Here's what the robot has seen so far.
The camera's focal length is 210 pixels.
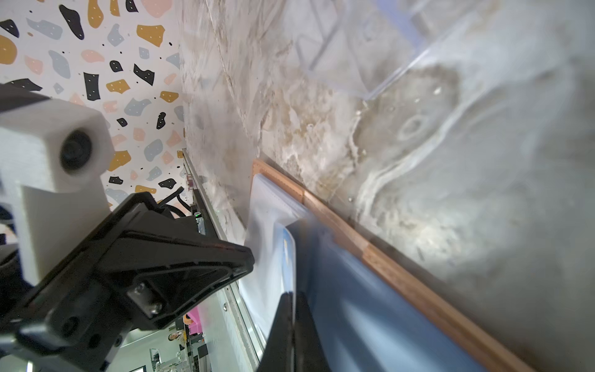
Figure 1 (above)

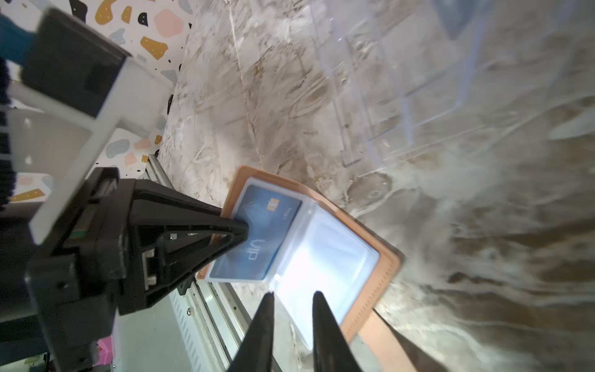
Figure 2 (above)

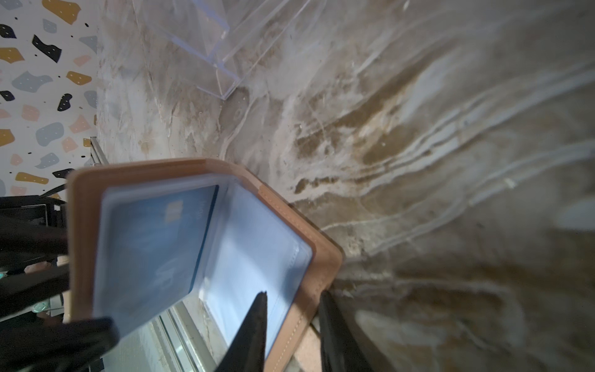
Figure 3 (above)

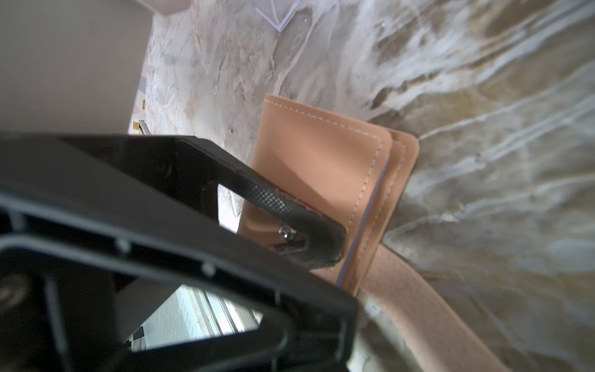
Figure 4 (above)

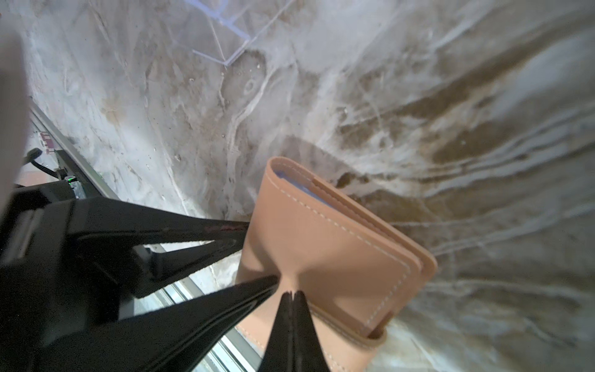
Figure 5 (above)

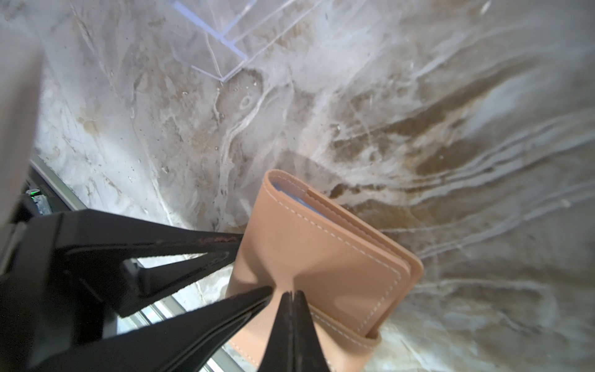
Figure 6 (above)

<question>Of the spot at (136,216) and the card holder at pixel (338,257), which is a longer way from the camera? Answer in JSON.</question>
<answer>{"answer": "spot at (136,216)"}</answer>
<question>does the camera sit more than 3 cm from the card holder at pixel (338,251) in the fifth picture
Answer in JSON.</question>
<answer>{"answer": true}</answer>
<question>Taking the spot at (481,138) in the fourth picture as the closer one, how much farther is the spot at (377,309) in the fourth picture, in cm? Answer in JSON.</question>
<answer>{"answer_cm": 2.5}</answer>
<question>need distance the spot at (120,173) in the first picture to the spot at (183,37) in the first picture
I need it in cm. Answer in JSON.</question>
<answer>{"answer_cm": 37.5}</answer>
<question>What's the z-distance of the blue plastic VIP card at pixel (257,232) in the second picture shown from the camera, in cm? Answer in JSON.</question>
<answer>{"answer_cm": 18.2}</answer>
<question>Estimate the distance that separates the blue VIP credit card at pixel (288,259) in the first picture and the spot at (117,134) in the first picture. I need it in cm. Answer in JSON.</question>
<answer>{"answer_cm": 60.5}</answer>
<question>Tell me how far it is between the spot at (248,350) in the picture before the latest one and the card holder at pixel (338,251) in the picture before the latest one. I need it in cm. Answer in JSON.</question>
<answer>{"answer_cm": 15.2}</answer>
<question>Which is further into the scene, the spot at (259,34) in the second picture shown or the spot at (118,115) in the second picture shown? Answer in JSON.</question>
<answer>{"answer": "spot at (259,34) in the second picture shown"}</answer>
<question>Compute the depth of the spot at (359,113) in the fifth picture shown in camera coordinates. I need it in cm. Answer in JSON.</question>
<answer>{"answer_cm": 8.2}</answer>
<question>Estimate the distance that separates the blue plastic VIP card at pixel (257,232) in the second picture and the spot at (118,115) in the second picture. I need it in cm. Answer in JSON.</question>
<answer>{"answer_cm": 12.1}</answer>
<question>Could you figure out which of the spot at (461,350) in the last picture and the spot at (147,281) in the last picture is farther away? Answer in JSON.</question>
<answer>{"answer": "spot at (147,281) in the last picture"}</answer>
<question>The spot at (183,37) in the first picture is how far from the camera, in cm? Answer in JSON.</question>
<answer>{"answer_cm": 38.1}</answer>
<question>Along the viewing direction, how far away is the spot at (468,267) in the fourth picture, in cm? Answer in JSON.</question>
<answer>{"answer_cm": 6.6}</answer>
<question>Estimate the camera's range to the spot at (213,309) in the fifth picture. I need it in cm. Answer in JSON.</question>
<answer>{"answer_cm": 8.2}</answer>
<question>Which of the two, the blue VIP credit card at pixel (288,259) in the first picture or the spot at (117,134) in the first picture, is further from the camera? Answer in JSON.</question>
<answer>{"answer": "spot at (117,134) in the first picture"}</answer>
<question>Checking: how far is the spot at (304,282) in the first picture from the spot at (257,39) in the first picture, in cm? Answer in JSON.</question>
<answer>{"answer_cm": 14.6}</answer>
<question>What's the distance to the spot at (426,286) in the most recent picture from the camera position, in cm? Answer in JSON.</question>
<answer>{"answer_cm": 8.8}</answer>
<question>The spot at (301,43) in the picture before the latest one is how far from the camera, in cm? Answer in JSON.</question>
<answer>{"answer_cm": 8.8}</answer>
